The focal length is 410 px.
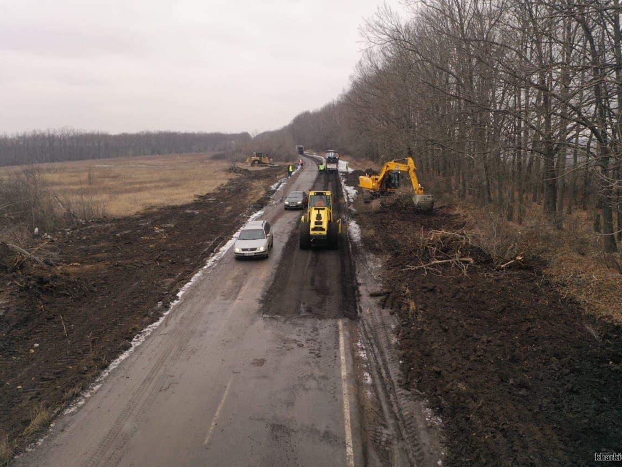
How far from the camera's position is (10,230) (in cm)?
2157

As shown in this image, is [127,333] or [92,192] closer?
[127,333]

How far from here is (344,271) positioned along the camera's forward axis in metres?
16.4

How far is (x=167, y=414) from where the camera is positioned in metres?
7.89

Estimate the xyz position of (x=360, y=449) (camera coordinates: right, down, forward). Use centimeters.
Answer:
(82, 359, 676)

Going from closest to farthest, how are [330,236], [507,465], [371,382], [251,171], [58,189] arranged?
[507,465] < [371,382] < [330,236] < [58,189] < [251,171]

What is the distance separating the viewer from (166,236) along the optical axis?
23.2m

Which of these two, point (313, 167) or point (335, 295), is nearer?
point (335, 295)

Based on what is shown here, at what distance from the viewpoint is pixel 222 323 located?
39.5 feet

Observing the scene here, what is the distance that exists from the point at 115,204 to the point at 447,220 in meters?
25.9

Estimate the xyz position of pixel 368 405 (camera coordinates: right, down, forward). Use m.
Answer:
(1.14, 3.36, 7.91)

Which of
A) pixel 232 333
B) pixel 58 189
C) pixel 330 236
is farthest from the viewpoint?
pixel 58 189

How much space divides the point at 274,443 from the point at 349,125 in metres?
68.3

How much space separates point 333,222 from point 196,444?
45.9 feet

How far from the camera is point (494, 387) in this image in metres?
7.94

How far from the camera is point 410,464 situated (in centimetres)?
637

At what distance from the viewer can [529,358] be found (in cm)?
876

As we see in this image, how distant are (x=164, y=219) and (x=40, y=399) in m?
20.7

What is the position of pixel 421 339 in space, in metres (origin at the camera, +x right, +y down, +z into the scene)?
(2.84, 2.72, 10.34)

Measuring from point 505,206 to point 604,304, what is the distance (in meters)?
10.8

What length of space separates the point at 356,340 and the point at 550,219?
1186cm

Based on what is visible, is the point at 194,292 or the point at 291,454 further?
the point at 194,292

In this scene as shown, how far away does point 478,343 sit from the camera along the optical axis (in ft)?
31.7
